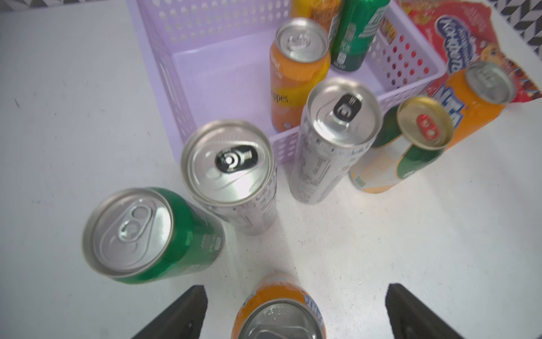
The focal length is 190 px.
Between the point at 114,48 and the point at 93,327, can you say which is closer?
the point at 93,327

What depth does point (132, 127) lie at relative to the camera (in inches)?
10.61

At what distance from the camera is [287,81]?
0.674ft

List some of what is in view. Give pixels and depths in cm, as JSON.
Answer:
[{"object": "upright orange can", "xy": [279, 305], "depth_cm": 11.8}]

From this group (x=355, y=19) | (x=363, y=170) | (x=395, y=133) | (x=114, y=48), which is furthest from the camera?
(x=114, y=48)

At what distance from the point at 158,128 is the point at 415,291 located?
15.74 inches

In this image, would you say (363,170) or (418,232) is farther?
(418,232)

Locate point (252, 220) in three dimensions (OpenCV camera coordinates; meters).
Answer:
(-0.029, 0.030, 0.155)

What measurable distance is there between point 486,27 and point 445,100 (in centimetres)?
26.8

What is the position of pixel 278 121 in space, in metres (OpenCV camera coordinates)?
(-0.012, -0.079, 0.270)

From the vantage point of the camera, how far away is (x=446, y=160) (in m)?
0.303

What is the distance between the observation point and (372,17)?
0.836 feet

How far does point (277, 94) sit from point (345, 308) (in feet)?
0.823

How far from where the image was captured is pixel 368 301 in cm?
23.0

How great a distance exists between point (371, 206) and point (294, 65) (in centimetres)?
19.5

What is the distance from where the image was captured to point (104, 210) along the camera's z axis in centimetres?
12.3

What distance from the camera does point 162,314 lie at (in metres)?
0.069

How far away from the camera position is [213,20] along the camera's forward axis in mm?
299
